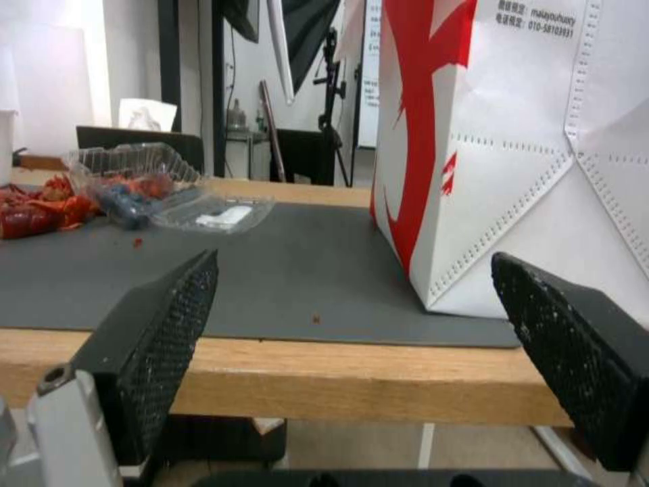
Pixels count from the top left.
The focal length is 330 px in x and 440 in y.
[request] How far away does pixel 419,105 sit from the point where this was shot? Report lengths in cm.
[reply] 26.5
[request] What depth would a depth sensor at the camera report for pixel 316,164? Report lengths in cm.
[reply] 269.3
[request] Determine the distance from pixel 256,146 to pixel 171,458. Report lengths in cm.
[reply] 137.8
